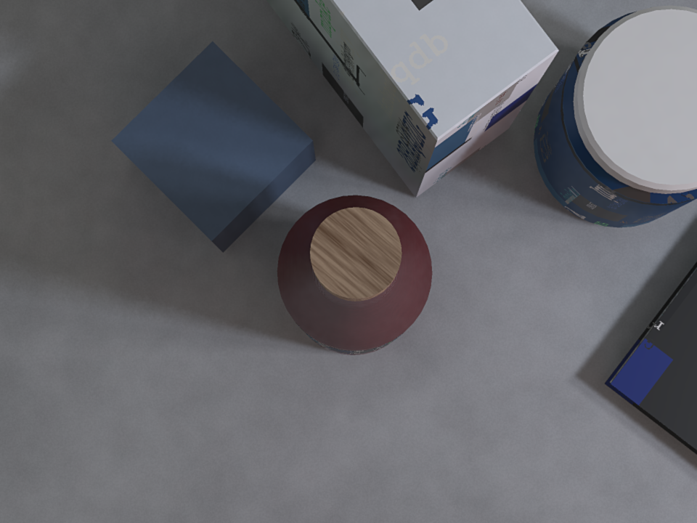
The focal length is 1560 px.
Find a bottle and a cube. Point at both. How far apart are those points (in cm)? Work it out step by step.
Bottle: at (354, 274), depth ≈ 51.0 cm
Cube: at (217, 146), depth ≈ 68.3 cm
Offset across the image ≈ 8.1 cm
Depth offset = 68.3 − 51.0 = 17.3 cm
Distance = √(offset across the image² + depth offset²) = √(8.1² + 17.3²) = 19.1 cm
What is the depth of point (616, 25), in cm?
62.2
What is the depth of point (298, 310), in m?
0.592
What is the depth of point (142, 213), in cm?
74.4
